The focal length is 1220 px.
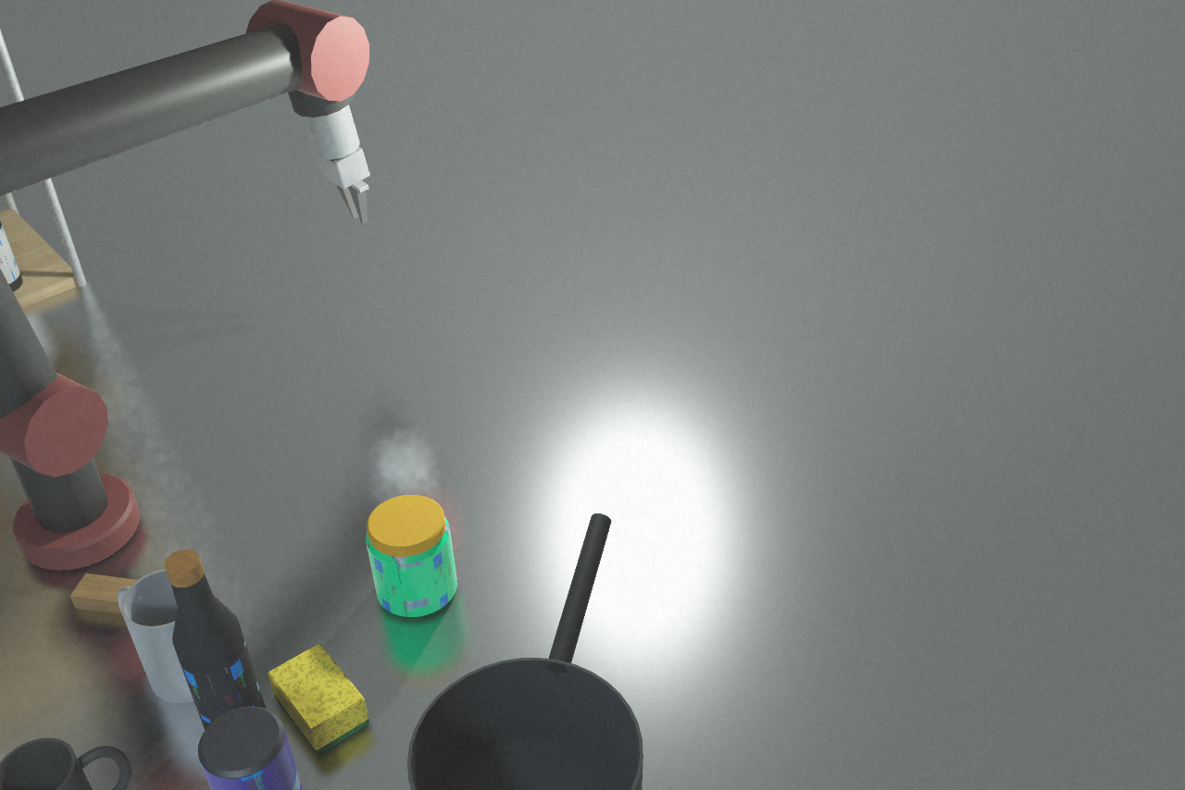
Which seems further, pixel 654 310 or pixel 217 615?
pixel 654 310

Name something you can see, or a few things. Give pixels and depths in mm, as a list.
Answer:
- sponge (318, 698): 1178 mm
- bottle (209, 643): 1094 mm

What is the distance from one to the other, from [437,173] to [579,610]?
3.713 feet

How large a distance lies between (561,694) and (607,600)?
0.646 ft

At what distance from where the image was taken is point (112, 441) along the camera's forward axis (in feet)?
5.089

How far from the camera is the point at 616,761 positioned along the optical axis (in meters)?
1.140

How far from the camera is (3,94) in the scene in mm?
2387

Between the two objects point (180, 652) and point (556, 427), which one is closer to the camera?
point (180, 652)

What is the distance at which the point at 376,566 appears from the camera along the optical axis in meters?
1.271

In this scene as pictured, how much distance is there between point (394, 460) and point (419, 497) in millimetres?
220

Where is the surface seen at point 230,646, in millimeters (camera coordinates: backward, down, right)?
(-1108, 228, -328)

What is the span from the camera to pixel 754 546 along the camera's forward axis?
1.376 metres

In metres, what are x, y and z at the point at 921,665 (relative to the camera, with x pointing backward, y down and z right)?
(-1.239, 0.274, 0.334)

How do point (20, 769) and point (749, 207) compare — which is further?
point (749, 207)

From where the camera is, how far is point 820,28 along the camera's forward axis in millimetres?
2533

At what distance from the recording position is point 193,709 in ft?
4.005

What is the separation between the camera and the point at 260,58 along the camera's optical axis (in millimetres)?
1392

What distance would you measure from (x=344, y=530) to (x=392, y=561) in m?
0.183
